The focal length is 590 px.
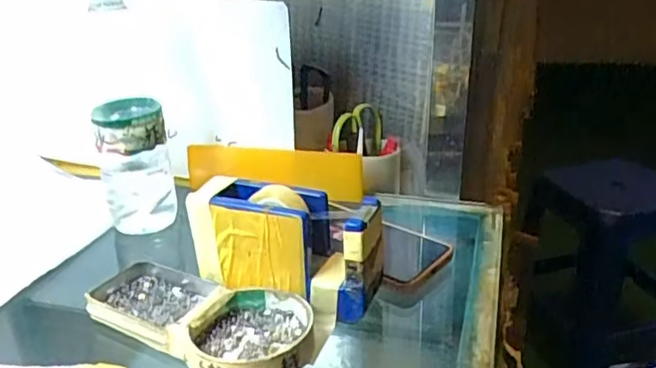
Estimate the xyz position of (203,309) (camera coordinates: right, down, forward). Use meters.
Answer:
(-0.085, 0.085, 0.405)

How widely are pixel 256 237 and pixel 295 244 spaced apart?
31 millimetres

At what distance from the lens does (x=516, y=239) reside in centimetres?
149.5

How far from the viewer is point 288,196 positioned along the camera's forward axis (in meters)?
0.42

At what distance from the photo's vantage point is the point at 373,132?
0.68m

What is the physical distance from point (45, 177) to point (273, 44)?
32.2cm

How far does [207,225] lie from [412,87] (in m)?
0.33

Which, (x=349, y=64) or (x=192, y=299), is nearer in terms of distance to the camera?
(x=192, y=299)

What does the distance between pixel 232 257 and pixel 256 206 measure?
0.154 ft

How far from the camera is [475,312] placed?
432 millimetres

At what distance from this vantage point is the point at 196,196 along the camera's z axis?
432 millimetres

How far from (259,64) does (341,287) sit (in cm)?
28.5

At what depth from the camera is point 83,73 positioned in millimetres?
710

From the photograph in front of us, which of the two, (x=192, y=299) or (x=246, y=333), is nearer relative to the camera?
(x=246, y=333)

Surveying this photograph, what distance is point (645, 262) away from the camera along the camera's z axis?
145.2 centimetres

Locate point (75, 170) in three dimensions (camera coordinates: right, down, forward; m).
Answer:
(-0.299, -0.016, 0.704)

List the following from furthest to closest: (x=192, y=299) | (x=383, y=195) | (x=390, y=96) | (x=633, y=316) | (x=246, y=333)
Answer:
1. (x=633, y=316)
2. (x=390, y=96)
3. (x=383, y=195)
4. (x=192, y=299)
5. (x=246, y=333)

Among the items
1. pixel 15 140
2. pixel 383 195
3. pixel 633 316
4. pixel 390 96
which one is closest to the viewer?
pixel 383 195

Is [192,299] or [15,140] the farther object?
[15,140]

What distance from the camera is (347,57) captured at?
2.293 ft

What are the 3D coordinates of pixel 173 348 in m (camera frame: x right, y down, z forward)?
(-0.102, 0.108, 0.389)

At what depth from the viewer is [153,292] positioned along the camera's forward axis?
0.47m

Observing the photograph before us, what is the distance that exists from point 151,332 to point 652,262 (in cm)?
140.0
